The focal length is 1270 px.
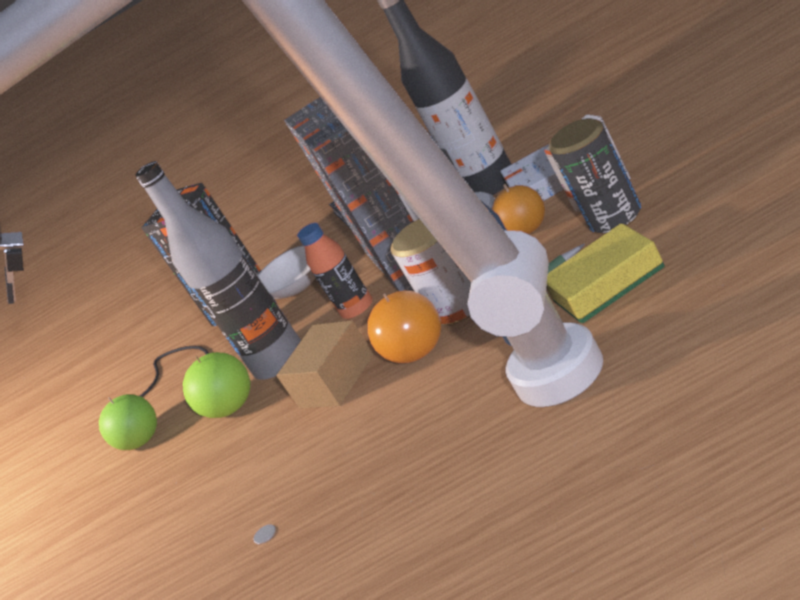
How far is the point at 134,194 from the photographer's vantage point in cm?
242.4

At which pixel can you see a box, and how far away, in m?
[325,365], 1.435 m

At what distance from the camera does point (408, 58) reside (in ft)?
5.250

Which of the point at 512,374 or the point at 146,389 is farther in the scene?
the point at 146,389

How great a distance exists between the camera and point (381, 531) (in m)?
1.228

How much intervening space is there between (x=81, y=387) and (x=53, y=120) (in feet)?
5.101

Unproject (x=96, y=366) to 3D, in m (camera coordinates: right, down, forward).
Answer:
(-0.448, 0.098, 1.870)

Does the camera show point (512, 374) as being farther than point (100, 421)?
No

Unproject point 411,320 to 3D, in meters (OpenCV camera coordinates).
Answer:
(0.013, 0.023, 1.400)

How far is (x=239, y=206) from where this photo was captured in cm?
210.3

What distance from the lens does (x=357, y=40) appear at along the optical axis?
250.8 cm

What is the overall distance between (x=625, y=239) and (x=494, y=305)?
0.237 metres

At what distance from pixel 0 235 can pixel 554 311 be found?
559 millimetres

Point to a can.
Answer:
(595,175)

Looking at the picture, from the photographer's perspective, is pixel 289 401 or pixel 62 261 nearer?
pixel 289 401

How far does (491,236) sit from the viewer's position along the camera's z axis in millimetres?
1183

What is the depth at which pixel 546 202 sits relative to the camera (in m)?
1.594

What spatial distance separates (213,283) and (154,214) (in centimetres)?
25.2

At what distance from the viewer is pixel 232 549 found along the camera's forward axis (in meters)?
1.327
